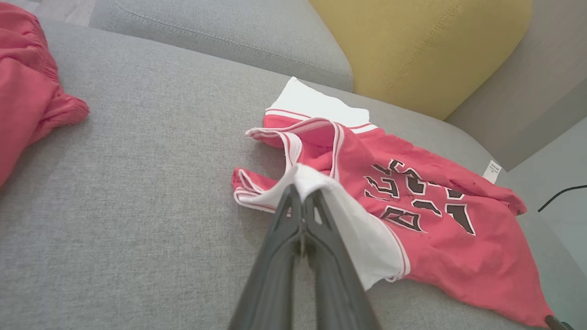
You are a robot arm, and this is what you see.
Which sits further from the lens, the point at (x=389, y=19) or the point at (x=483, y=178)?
The point at (x=389, y=19)
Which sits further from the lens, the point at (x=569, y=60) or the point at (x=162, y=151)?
The point at (x=569, y=60)
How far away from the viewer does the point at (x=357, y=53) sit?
Approx. 28.2 in
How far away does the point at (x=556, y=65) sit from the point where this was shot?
Approx. 22.5 in
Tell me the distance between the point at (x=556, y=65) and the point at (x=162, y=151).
Approx. 33.5 in
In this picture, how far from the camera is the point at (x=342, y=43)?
Approx. 30.4 in
